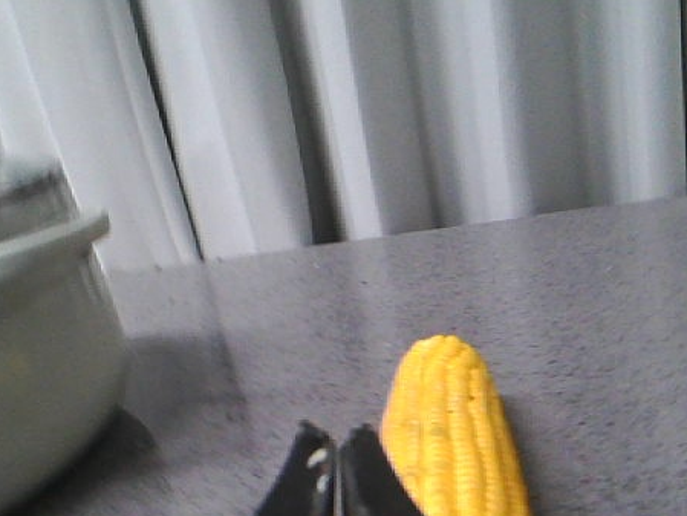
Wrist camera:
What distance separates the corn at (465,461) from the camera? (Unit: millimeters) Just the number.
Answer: 236
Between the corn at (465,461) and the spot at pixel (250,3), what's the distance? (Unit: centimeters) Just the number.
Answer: 53.8
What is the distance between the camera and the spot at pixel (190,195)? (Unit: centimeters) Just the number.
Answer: 73.6
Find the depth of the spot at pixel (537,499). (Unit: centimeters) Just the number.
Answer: 28.6
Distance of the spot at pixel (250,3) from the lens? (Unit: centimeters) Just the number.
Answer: 67.2
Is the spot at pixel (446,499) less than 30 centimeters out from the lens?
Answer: Yes
